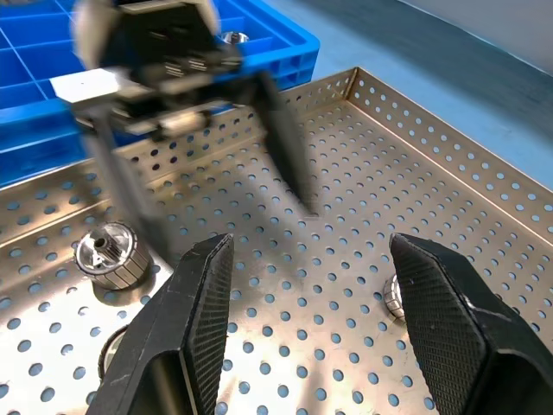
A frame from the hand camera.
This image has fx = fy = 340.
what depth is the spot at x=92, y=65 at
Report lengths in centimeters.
Approximately 14.3 cm.

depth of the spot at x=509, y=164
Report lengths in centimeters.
28.9 cm or so.

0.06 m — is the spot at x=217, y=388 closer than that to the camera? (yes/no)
No.

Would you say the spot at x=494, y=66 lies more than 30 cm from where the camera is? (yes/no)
Yes.

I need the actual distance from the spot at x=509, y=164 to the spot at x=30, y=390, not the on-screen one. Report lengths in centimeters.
roughly 36.8 cm

